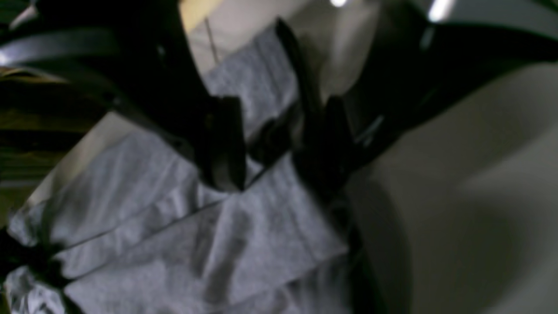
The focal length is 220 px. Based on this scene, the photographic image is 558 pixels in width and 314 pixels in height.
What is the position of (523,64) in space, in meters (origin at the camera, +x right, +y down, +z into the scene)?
(0.088, -0.033, 0.080)

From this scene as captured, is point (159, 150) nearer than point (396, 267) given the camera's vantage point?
No

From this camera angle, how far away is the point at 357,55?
11.6 centimetres

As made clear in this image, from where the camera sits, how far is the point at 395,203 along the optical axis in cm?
10.3

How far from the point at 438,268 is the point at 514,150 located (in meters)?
0.052

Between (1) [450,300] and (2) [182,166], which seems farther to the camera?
(2) [182,166]

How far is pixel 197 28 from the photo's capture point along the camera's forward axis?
0.620 ft

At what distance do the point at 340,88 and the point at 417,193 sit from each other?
0.061m

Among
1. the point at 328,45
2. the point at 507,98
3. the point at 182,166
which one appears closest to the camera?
the point at 507,98

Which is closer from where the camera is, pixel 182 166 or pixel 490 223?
pixel 490 223

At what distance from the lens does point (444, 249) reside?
93 mm

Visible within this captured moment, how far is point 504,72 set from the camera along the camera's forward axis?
83mm

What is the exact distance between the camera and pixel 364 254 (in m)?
0.104

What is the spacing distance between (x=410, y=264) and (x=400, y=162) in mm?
43

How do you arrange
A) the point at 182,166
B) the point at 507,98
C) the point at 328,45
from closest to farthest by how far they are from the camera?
1. the point at 507,98
2. the point at 328,45
3. the point at 182,166

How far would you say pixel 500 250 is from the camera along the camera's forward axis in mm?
84

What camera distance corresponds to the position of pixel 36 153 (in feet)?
2.386

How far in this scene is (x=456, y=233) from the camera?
9.2cm

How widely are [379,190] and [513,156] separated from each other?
0.153ft

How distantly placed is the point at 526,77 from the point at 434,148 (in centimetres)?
3.9

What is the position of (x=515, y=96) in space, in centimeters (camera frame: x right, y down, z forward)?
(8.7, -2.2, 8.4)

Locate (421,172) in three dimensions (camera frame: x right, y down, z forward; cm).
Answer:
(6.1, 0.7, 9.9)

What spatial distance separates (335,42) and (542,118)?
0.091 metres
